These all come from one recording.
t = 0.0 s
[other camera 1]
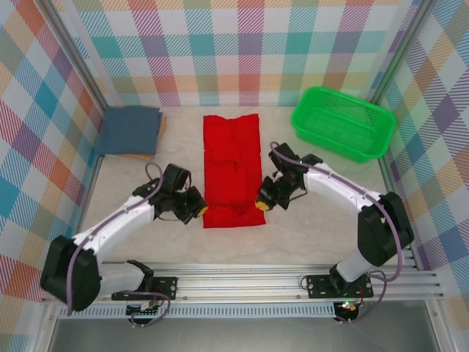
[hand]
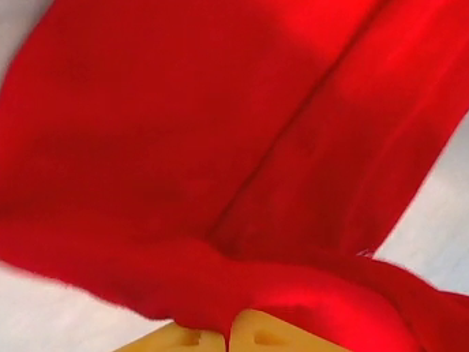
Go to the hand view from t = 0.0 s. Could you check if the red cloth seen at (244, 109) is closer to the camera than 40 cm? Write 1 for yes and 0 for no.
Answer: 1
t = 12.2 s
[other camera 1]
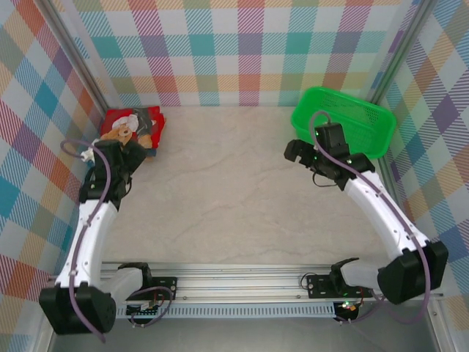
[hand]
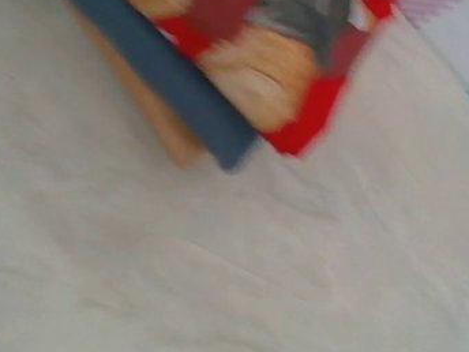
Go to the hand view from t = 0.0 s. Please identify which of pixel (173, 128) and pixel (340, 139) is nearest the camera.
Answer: Pixel (173, 128)
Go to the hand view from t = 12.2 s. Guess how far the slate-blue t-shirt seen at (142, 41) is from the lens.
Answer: 28.8 cm
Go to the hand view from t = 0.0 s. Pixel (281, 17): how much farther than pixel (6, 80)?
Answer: 4.0 cm
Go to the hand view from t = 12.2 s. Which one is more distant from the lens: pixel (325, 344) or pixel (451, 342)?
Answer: Pixel (451, 342)
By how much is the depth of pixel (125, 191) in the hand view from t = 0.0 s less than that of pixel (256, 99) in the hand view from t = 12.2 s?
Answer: 11.1 cm
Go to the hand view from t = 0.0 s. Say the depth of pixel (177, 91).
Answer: 17.1 cm
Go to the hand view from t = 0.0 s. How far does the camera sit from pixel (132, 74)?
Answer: 15.8 cm
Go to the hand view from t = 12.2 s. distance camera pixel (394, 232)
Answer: 44.4 cm
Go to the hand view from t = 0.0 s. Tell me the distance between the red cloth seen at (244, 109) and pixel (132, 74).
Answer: 4.8 cm
